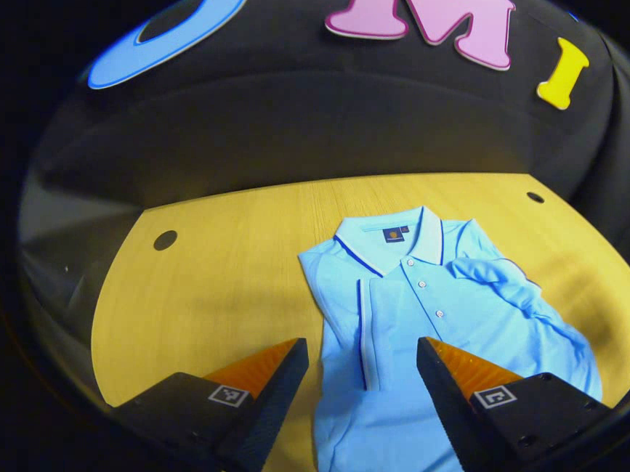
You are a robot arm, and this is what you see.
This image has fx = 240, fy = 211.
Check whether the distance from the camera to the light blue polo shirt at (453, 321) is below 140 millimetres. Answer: Nope.
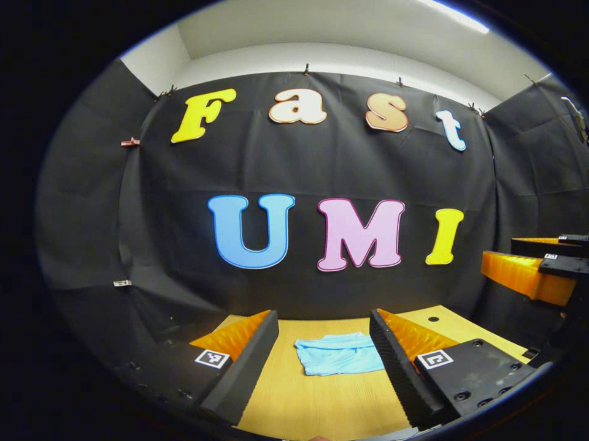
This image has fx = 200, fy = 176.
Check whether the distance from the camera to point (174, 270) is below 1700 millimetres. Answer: Yep.
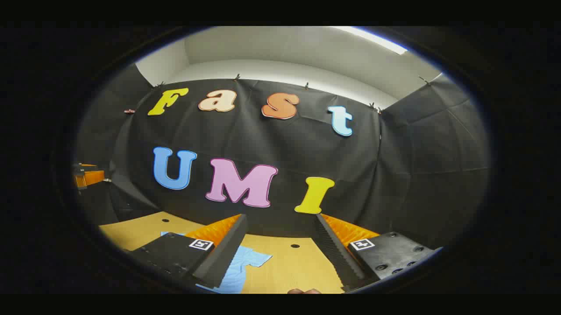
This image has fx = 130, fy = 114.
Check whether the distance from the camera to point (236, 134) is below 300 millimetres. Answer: Nope.
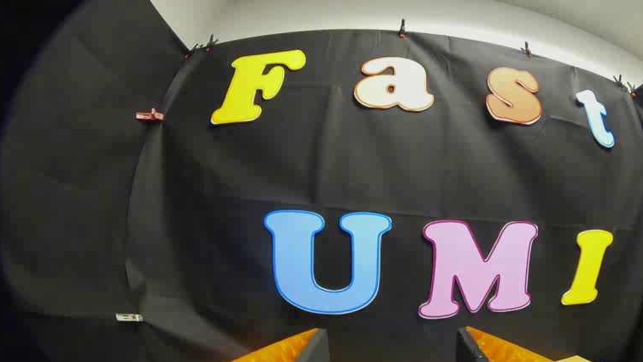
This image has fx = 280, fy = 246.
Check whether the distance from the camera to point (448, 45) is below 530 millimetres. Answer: Nope.
